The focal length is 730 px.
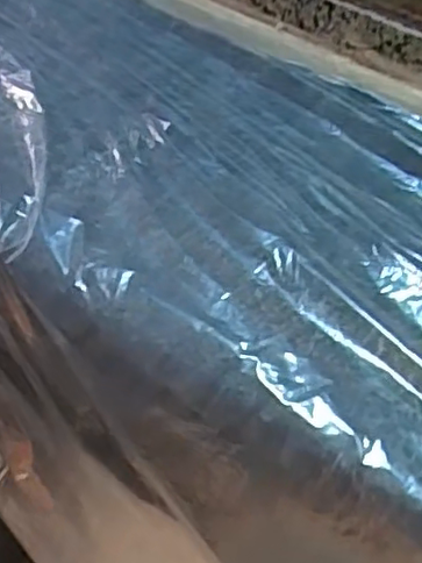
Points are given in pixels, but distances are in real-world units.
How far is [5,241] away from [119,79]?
4.72 inches

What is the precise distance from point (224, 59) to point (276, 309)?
16.6 centimetres

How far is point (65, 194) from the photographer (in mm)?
334

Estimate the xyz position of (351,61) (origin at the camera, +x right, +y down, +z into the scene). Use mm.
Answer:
(78, -122, 417)

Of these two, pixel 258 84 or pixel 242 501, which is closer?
pixel 242 501

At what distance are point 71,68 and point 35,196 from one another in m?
0.10

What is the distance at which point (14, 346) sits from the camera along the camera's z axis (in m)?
0.36

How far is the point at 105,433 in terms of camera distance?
0.36 m

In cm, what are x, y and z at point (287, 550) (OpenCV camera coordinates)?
(3.4, 11.9, 31.8)

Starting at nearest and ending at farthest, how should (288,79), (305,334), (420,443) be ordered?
(420,443), (305,334), (288,79)

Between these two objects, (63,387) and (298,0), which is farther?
(298,0)

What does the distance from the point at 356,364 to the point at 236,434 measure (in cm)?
5.3

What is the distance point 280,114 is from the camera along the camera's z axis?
373 millimetres

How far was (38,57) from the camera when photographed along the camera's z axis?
393mm

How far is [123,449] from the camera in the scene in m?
0.36

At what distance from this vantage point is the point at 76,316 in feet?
1.00

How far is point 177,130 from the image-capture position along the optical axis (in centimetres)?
36.3

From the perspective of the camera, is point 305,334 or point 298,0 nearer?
point 305,334

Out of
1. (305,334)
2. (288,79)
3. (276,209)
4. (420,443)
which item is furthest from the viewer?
(288,79)

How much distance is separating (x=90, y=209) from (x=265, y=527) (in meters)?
0.16

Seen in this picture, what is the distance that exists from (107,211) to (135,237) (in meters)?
0.02

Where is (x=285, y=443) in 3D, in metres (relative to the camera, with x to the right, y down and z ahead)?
(0.027, 0.060, 0.267)

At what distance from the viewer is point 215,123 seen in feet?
1.21
